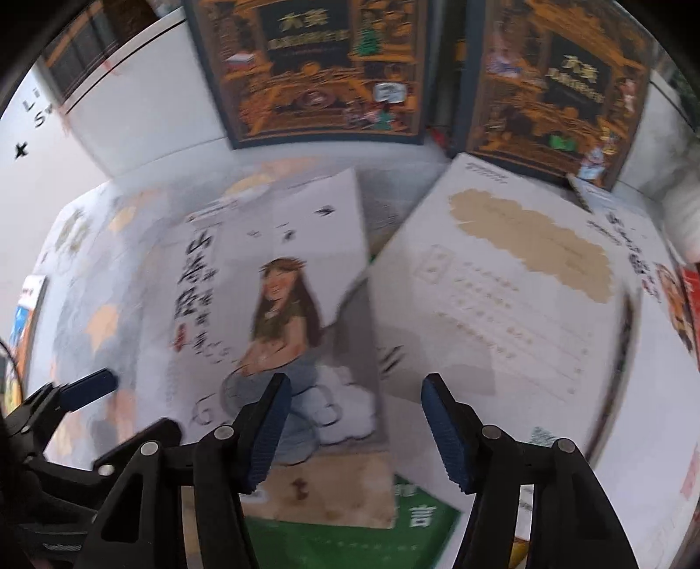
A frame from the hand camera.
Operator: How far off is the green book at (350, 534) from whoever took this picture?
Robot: 10.1 centimetres
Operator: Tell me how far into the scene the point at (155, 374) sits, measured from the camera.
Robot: 14.3 centimetres
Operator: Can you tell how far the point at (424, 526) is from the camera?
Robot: 9.9 centimetres
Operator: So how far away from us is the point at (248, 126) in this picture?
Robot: 20.1 centimetres
